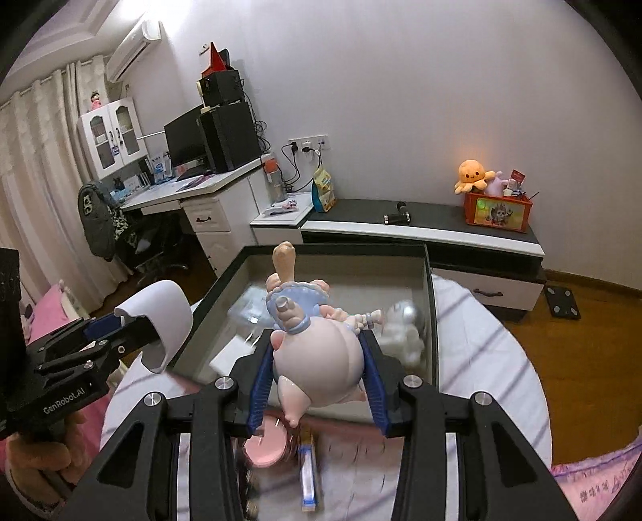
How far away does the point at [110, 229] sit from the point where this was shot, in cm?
125.9 centimetres
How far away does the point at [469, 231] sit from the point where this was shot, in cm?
92.1 centimetres
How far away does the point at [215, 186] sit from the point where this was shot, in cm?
103.5 centimetres
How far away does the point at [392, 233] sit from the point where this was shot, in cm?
100.6 centimetres
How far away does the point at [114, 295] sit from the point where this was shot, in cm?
184.1 centimetres
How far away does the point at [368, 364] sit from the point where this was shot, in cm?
9.2 centimetres
